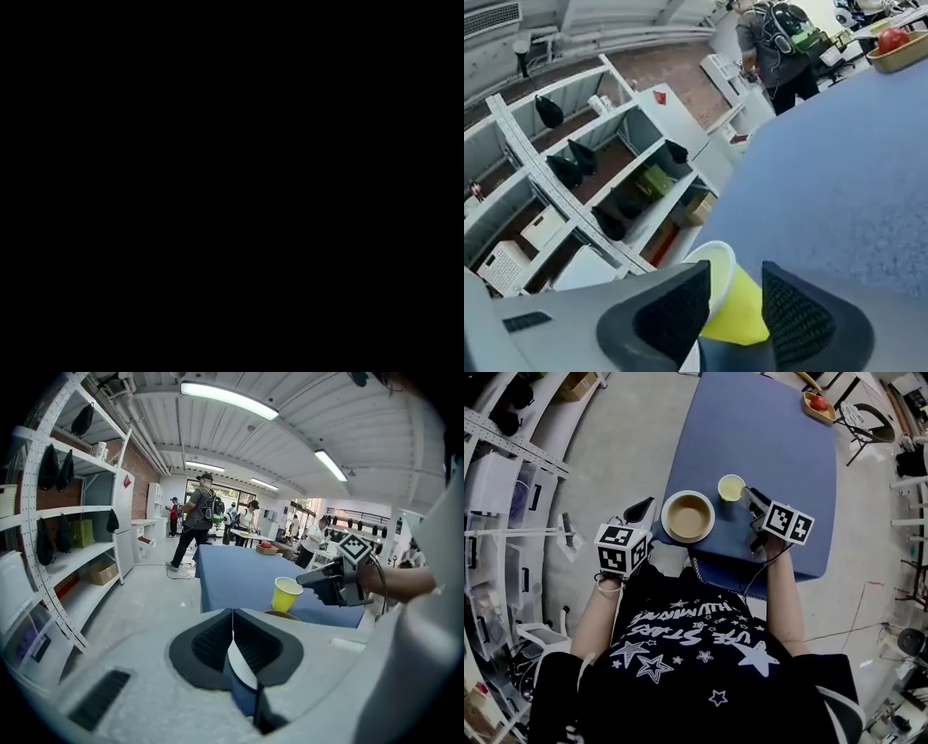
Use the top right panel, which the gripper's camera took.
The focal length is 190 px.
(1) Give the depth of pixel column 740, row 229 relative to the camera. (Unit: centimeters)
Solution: 29.6 cm, roughly.
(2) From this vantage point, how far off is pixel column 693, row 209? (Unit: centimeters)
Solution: 187.4 cm from the camera.
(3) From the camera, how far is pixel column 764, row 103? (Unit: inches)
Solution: Approximately 141.0 in.
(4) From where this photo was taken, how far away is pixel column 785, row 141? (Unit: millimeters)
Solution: Pixel column 785, row 141 sits about 415 mm away.
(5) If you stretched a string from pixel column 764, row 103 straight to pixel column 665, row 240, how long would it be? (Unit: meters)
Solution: Best guess: 3.292 m.
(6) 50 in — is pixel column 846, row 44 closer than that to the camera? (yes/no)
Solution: No.
